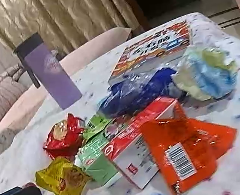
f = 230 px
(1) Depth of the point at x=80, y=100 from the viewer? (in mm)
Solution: 536 mm
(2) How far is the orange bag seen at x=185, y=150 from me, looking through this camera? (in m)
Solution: 0.180 m
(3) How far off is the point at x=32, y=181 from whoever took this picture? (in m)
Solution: 0.376 m
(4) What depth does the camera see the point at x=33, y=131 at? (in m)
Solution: 0.583 m
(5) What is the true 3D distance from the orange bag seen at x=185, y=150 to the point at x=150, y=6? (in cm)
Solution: 363.6 cm
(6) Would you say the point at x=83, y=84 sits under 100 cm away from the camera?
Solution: yes
